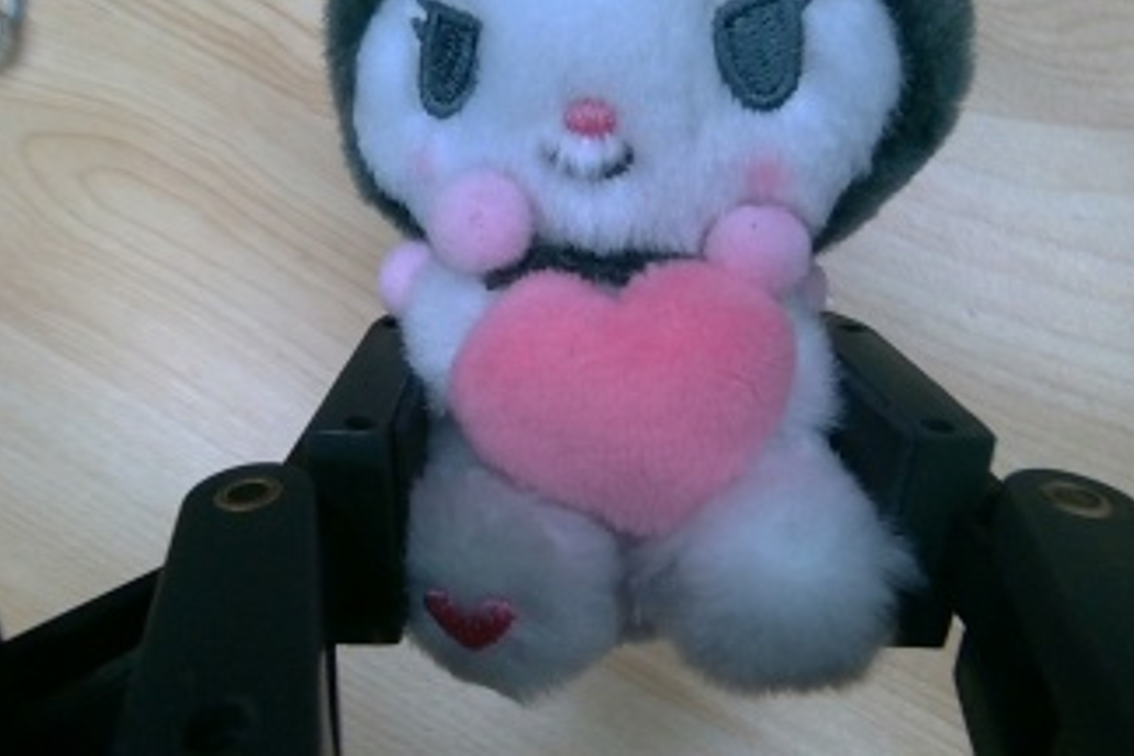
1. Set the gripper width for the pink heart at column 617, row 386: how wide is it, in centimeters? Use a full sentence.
The physical width of the pink heart at column 617, row 386 comes out to 3 cm.
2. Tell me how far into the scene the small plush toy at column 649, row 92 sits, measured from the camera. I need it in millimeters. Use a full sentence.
Looking through the camera, the small plush toy at column 649, row 92 is about 72 mm away.
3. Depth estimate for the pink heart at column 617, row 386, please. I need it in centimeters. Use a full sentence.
The distance between the lens and the pink heart at column 617, row 386 is 7 cm.
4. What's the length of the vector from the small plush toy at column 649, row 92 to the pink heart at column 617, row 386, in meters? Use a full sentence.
The straight-line distance between the small plush toy at column 649, row 92 and the pink heart at column 617, row 386 is 0.03 m.
